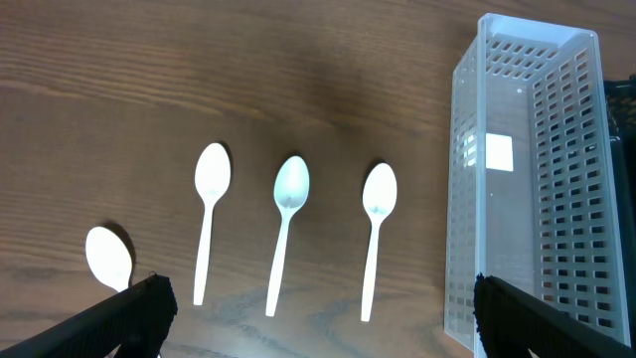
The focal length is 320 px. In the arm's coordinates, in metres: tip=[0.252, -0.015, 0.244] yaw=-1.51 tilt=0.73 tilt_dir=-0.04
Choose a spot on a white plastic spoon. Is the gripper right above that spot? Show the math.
White plastic spoon: at (213, 173)
Where the gripper would land: (297, 275)
Error right in the image: about -0.093 m
Error up in the image: about 0.105 m
Image right, in the arm's axes = (cos(yaw), sin(yaw)) = (cos(-1.51), sin(-1.51)) = (0.061, -0.998)
Image up, in the arm's axes = (-sin(yaw), cos(yaw)) = (0.998, 0.061)
Move = error right * image right + error up * image up = -0.093 * (0.061, -0.998) + 0.105 * (0.998, 0.061) = (0.099, 0.099) m
Target = tip + move = (0.252, -0.015) + (0.099, 0.099) = (0.351, 0.084) m
Length of the move = sqrt(0.099^2 + 0.099^2) = 0.140 m
Lined up (within 0.02 m)? 0.140 >= 0.02, so no
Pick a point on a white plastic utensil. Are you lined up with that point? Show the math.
White plastic utensil: at (292, 178)
Where the gripper would land: (297, 275)
Error right in the image: about -0.008 m
Error up in the image: about 0.101 m
Image right, in the arm's axes = (cos(yaw), sin(yaw)) = (cos(-1.51), sin(-1.51)) = (0.061, -0.998)
Image up, in the arm's axes = (-sin(yaw), cos(yaw)) = (0.998, 0.061)
Move = error right * image right + error up * image up = -0.008 * (0.061, -0.998) + 0.101 * (0.998, 0.061) = (0.100, 0.014) m
Target = tip + move = (0.252, -0.015) + (0.100, 0.014) = (0.352, -0.001) m
Length of the move = sqrt(0.100^2 + 0.014^2) = 0.101 m
Lined up (within 0.02 m)? 0.101 >= 0.02, so no
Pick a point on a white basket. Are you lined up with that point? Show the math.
White basket: at (535, 237)
Where the gripper would land: (297, 275)
Error right in the image: about 0.270 m
Error up in the image: about 0.043 m
Image right, in the arm's axes = (cos(yaw), sin(yaw)) = (cos(-1.51), sin(-1.51)) = (0.061, -0.998)
Image up, in the arm's axes = (-sin(yaw), cos(yaw)) = (0.998, 0.061)
Move = error right * image right + error up * image up = 0.270 * (0.061, -0.998) + 0.043 * (0.998, 0.061) = (0.059, -0.267) m
Target = tip + move = (0.252, -0.015) + (0.059, -0.267) = (0.311, -0.282) m
Length of the move = sqrt(0.059^2 + (-0.267)^2) = 0.273 m
Lined up (within 0.02 m)? 0.273 >= 0.02, so no
